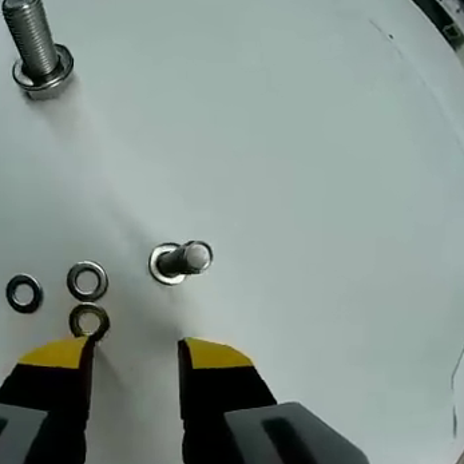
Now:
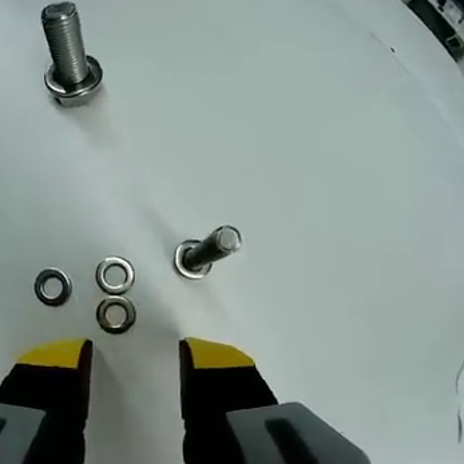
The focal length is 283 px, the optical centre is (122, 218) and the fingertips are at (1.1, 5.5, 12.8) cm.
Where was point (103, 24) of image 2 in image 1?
[79, 10]
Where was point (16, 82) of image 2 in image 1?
out of view
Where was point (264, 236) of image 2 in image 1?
[247, 235]
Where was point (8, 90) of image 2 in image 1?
out of view
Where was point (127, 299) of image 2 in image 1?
[100, 305]
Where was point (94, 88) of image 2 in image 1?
[64, 80]
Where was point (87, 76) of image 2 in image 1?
[56, 67]
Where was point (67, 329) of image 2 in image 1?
[40, 336]
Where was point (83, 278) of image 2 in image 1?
[54, 284]
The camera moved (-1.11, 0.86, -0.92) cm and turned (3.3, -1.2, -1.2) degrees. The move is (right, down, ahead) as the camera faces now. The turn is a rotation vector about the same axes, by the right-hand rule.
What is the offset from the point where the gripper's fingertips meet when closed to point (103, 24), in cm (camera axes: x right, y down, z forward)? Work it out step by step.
In image 1: (79, 10)
Lens distortion: too large to triangulate
Depth by eye ≈ 19.4 cm
Right of the camera ≈ -1.6 cm
Down from the camera ≈ -16.0 cm
From the fingertips = (right, down, depth) - fingertips = (-1.6, -16.0, 19.4) - (1.1, 5.5, 12.8) = (-2.7, -21.5, 6.6) cm
Between the fingers? no
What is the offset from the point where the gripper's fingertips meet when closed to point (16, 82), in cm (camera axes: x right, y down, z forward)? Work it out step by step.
In image 1: out of view, so can't triangulate
Depth by eye ≈ 17.9 cm
Right of the camera ≈ -7.7 cm
Down from the camera ≈ -9.9 cm
From the fingertips = (right, down, depth) - fingertips = (-7.7, -9.9, 17.9) - (1.1, 5.5, 12.8) = (-8.8, -15.4, 5.1) cm
Between the fingers? no
